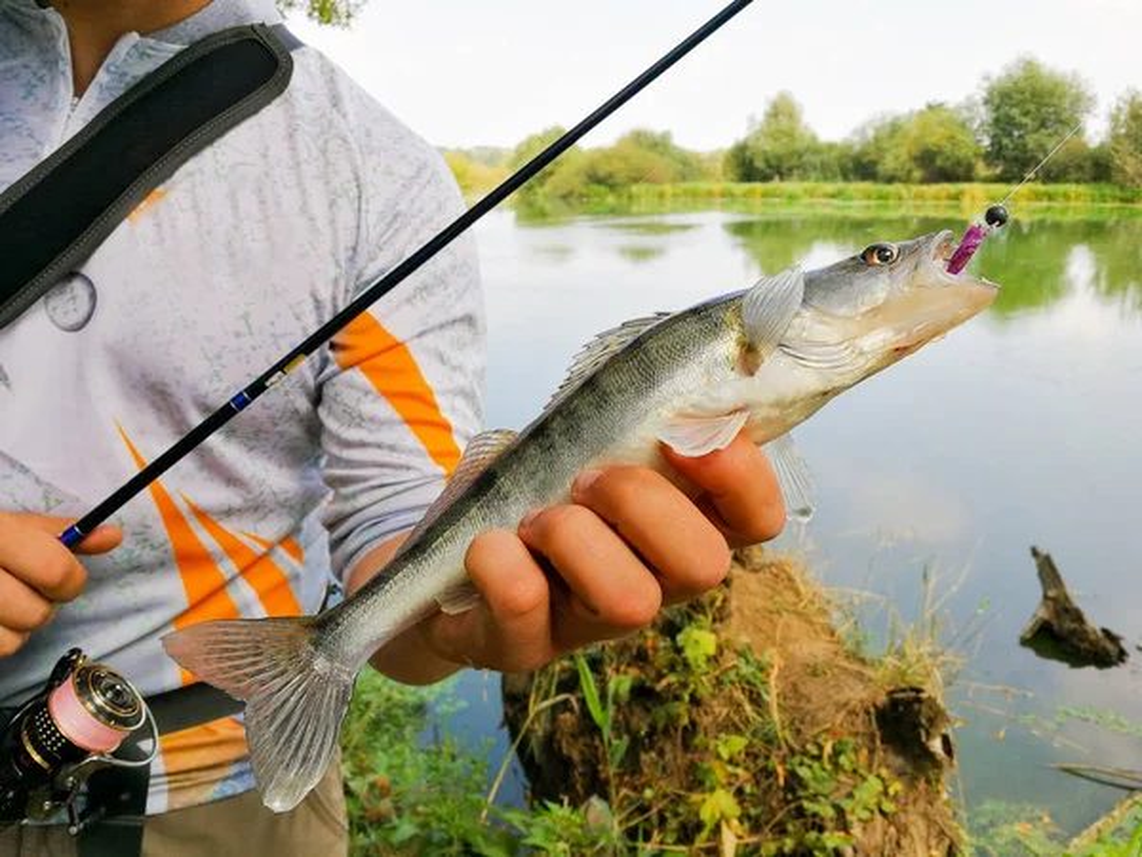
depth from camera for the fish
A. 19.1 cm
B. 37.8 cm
B. 37.8 cm
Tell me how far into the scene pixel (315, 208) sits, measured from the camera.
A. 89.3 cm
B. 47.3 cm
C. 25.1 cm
B. 47.3 cm
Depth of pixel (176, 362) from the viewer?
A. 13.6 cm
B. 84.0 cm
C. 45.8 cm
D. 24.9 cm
C. 45.8 cm
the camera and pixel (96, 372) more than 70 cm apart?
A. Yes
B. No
B. No
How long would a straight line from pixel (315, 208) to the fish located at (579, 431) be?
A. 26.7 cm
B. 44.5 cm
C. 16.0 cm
C. 16.0 cm
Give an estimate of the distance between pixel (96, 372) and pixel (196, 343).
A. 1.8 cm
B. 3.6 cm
B. 3.6 cm
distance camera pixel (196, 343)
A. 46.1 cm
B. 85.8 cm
A. 46.1 cm
